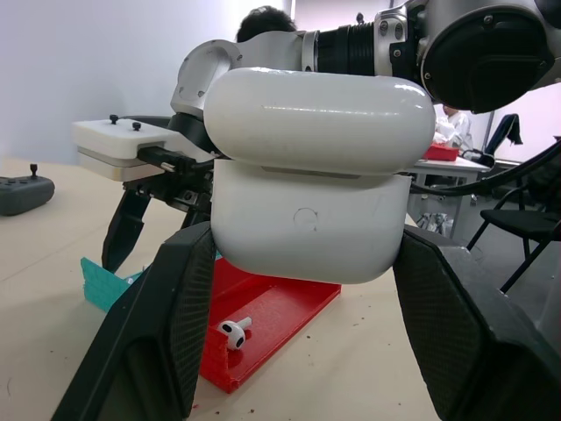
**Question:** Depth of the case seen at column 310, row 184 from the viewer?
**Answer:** 86mm

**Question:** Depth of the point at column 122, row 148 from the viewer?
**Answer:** 187mm

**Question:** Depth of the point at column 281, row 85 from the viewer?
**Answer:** 77mm

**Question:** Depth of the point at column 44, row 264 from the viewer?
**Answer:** 325mm

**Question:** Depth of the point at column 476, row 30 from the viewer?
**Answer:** 192mm

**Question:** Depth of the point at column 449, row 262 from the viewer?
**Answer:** 71mm

